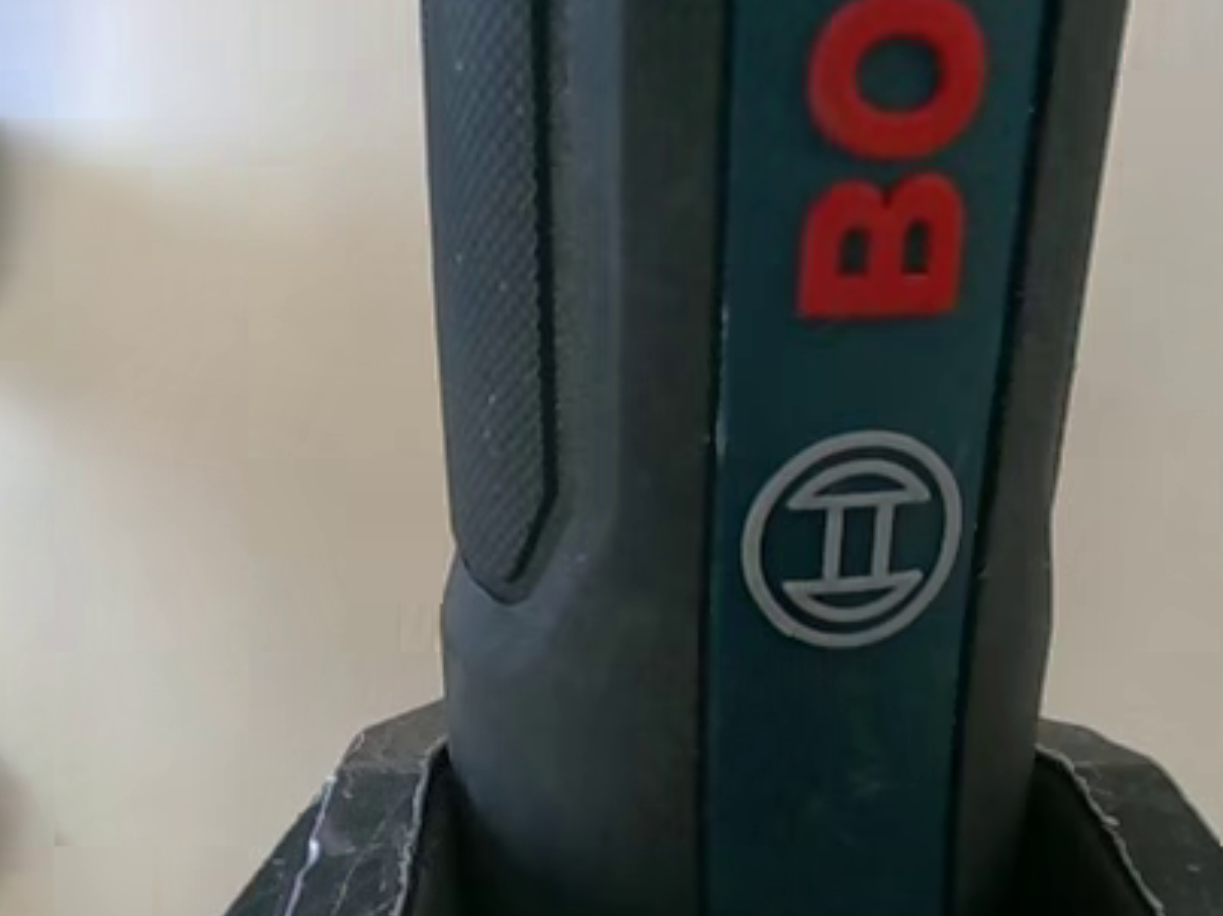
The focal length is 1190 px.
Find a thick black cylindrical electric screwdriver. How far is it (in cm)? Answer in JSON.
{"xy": [769, 131], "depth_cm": 5.4}
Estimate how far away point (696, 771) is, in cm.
6.2
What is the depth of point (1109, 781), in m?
0.071
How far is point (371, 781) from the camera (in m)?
0.071
